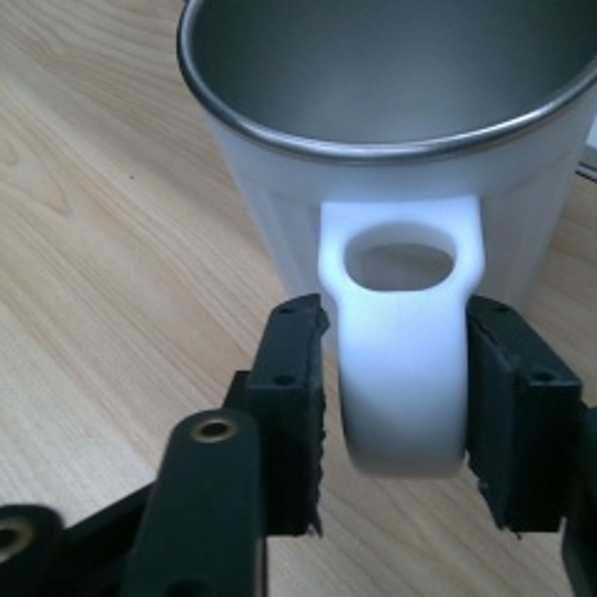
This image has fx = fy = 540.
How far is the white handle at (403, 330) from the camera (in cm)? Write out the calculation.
Physical size ≈ 4.3 cm
Endpoints: (399, 202), (409, 473)
Size in the image = √((409 - 399)² + (473 - 202)²) = 271 px
Depth = focal length × physical size / size in the image = 540 × 4.3 / 271 = 8.6 cm
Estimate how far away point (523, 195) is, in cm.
9.6
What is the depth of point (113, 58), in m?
0.282
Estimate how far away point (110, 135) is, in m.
0.251
